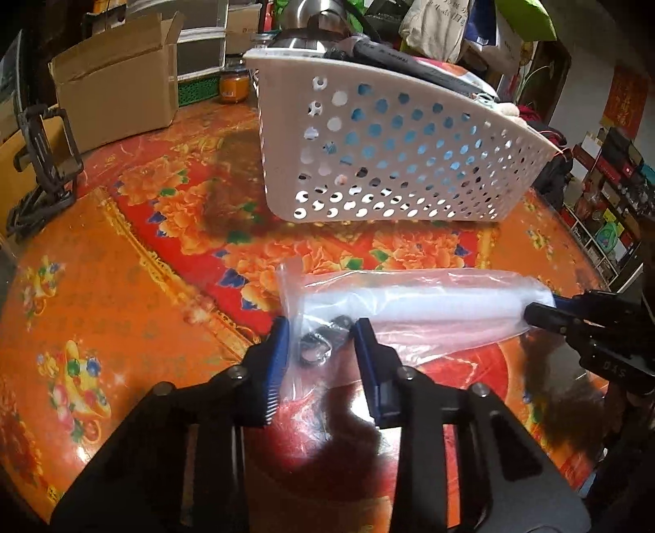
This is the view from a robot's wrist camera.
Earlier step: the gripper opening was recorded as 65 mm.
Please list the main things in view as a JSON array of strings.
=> ["floral tablecloth", "white perforated basket", "clear plastic bag", "cardboard box", "orange jar", "black gripper", "cluttered shelves"]
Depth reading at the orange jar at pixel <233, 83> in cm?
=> Somewhere near 37.1 centimeters.
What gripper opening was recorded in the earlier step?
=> 65 mm
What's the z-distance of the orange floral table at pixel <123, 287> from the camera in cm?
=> About 13.7 centimeters.
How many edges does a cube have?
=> Twelve edges
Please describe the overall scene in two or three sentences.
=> A black gripper with blue-lined fingertips reaches over a table covered with a glossy orange and red floral cloth, where a clear plastic bag holding a white item lies. A white perforated basket filled with various items stands behind the bag, and a cardboard box is at the upper left. Another black gripper-like device is at the right, near cluttered shelves in the background.
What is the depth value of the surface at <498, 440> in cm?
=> 4.5 centimeters from the camera.
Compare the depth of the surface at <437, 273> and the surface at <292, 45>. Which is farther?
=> The surface at <292, 45> is more distant.
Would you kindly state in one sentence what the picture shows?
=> The picture shows a black gripper positioned at a clear plastic bag on a floral-covered table, with a full white basket behind it.
